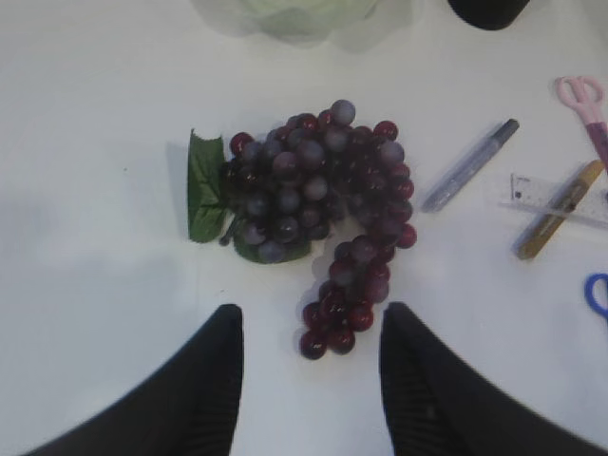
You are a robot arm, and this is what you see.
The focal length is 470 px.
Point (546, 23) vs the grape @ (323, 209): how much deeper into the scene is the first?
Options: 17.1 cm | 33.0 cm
17.1 cm
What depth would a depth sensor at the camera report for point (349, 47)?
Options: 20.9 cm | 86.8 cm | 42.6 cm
42.6 cm
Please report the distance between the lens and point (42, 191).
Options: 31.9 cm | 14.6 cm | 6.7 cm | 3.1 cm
31.9 cm
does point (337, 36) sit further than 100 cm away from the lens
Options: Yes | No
No
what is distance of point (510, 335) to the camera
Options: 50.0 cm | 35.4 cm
35.4 cm
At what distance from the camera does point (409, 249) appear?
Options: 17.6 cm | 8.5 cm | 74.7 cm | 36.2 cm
36.2 cm
